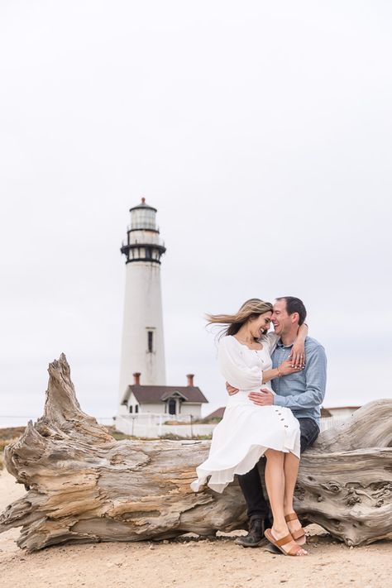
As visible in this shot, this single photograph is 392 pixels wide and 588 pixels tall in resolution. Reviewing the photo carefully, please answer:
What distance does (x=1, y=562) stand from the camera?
7.34 m

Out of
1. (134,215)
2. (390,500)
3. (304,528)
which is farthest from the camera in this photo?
(134,215)

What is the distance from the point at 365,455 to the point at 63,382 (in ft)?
10.8

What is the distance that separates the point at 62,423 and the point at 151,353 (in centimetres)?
3494

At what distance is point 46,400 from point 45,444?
657 millimetres

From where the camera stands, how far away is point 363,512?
669cm

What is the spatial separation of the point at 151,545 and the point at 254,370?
214cm

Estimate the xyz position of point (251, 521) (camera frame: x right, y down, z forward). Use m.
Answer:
(0.52, 2.13, 6.73)

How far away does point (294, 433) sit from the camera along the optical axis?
635cm

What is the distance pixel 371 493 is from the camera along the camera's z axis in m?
6.91

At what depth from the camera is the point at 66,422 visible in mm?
7926

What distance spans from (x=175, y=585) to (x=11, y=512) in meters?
2.32

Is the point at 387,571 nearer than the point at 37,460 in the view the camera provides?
Yes

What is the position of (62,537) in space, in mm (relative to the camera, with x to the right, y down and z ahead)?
(-1382, 2524, 7426)

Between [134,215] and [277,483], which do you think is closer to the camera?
[277,483]

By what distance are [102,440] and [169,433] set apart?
76.8 feet

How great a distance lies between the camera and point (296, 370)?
6.88 meters

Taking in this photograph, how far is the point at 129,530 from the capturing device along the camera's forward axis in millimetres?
7309

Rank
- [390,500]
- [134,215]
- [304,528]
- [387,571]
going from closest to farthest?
[387,571]
[390,500]
[304,528]
[134,215]

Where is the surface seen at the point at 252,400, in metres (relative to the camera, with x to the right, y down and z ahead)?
(0.53, 0.99, 6.67)

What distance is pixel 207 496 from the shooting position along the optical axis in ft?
23.6

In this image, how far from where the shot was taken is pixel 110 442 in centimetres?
784

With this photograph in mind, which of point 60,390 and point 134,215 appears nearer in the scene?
point 60,390
